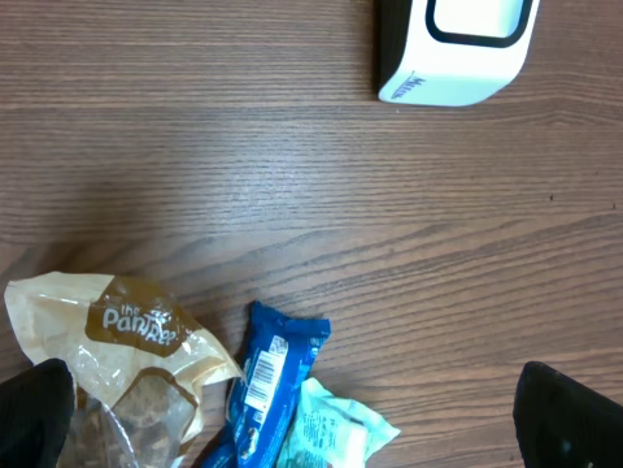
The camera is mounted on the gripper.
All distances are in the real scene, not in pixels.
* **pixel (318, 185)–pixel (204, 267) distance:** 4 inches
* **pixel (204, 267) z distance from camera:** 12 inches
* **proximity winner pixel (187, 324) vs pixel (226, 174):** pixel (187, 324)
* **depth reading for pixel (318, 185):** 13 inches
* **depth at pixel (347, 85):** 13 inches
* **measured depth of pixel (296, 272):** 12 inches
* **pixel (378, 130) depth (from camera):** 13 inches
